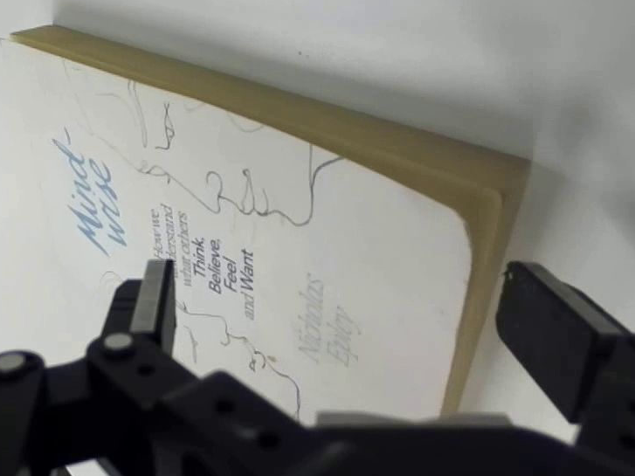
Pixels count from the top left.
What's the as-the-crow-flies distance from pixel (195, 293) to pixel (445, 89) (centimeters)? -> roughly 14.4 cm
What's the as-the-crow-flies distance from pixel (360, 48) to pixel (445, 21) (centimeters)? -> roughly 2.9 cm
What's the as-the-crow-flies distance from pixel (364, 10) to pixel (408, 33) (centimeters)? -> roughly 1.6 cm
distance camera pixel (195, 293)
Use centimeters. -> roughly 27.0 cm
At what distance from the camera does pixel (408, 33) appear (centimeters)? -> roughly 18.4 cm
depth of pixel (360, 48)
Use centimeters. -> roughly 19.4 cm
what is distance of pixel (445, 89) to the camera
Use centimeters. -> roughly 18.5 cm
